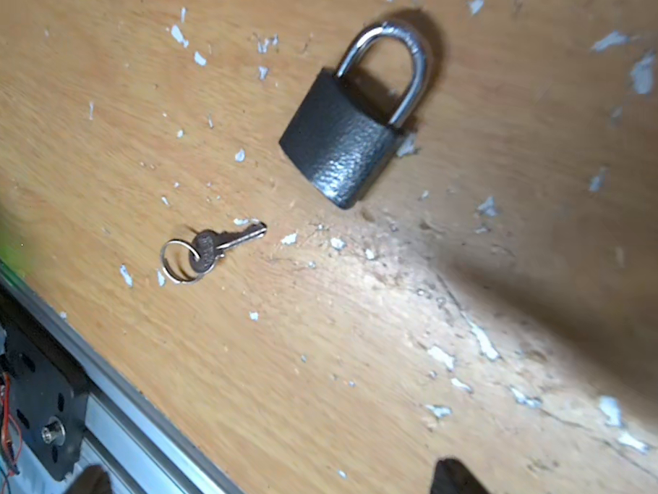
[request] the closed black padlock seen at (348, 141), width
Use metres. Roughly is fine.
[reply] 0.03m
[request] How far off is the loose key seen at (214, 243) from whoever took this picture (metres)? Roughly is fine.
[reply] 0.20m
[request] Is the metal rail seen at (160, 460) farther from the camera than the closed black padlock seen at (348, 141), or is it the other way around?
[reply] the metal rail
